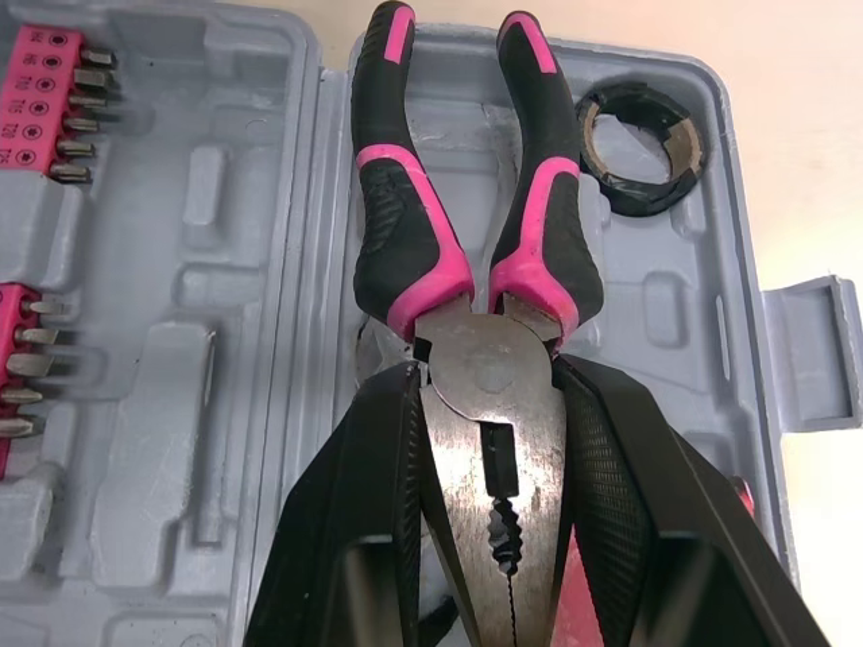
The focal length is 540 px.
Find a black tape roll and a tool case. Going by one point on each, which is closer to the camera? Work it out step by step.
Black tape roll: pixel (637, 104), depth ≈ 17.1 cm
Tool case: pixel (217, 349), depth ≈ 13.4 cm
Depths: 13.4 < 17.1
Answer: tool case
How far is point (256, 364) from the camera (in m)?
0.131
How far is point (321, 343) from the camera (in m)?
0.137
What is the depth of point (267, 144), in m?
0.154
